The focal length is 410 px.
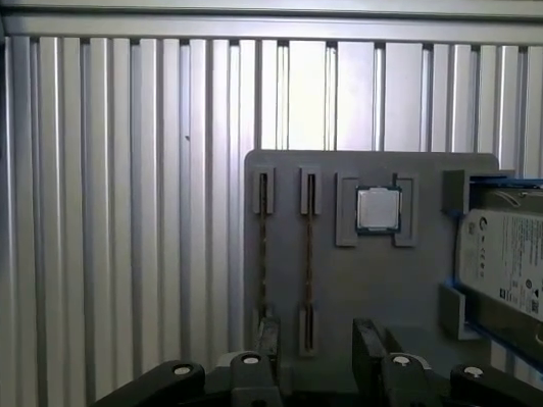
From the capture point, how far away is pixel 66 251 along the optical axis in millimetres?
337

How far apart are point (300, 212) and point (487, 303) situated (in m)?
0.15

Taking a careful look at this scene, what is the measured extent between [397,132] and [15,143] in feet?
1.02

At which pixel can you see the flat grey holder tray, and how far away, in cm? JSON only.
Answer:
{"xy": [369, 293], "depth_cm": 32.4}

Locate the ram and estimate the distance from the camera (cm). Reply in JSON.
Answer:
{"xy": [308, 262], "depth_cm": 32.2}

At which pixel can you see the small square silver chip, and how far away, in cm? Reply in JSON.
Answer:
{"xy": [378, 208], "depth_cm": 30.9}

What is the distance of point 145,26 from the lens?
0.33 metres

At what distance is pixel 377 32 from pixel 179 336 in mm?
298

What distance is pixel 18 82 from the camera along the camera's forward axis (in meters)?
0.33

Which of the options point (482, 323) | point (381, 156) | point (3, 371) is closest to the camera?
point (482, 323)

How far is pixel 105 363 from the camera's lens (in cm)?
34.1

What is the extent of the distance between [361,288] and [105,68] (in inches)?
10.73

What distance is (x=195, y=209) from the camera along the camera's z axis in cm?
33.3

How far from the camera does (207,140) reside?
33.0 cm

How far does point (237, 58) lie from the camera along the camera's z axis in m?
0.33

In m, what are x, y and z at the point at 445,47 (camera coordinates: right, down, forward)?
(0.142, -0.127, 0.321)

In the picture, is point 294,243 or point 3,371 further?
point 3,371

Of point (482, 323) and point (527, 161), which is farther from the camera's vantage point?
point (527, 161)

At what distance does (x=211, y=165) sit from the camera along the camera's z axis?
331mm

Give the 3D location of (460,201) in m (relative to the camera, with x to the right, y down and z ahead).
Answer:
(0.138, -0.002, 0.287)

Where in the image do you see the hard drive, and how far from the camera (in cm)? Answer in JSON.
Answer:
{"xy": [527, 272], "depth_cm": 22.9}
